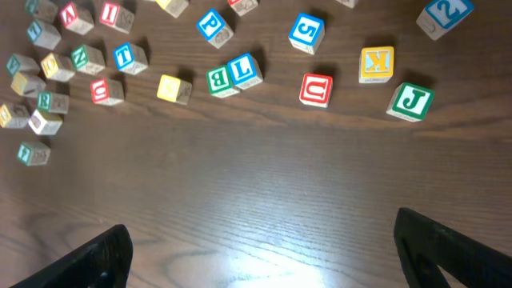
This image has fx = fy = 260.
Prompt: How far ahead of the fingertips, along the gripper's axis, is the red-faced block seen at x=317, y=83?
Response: 209 mm

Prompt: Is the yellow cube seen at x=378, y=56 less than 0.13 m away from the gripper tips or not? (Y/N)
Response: N

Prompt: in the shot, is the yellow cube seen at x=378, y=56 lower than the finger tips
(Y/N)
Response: N

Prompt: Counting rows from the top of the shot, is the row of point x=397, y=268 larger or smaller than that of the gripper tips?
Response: larger

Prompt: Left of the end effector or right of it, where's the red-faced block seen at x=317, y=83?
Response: right

